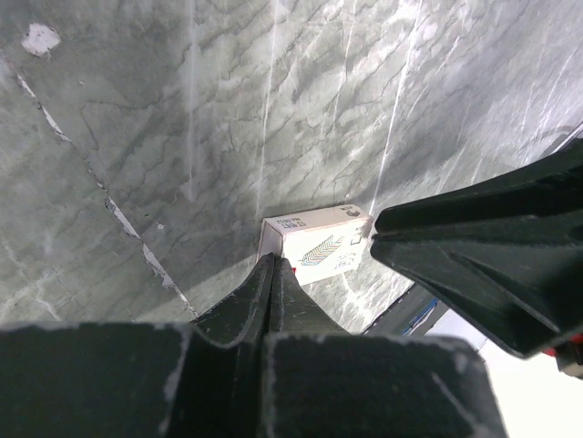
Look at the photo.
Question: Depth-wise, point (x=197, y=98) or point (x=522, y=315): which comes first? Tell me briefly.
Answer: Going with point (x=197, y=98).

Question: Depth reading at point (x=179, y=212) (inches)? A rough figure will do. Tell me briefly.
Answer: That's 5 inches.

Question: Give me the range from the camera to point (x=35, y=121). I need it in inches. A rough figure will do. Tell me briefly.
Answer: 3 inches or so.

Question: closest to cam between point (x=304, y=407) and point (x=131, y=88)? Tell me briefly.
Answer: Point (x=304, y=407) sits closer.

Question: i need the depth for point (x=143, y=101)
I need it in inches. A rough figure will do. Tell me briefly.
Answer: Estimated at 4 inches.

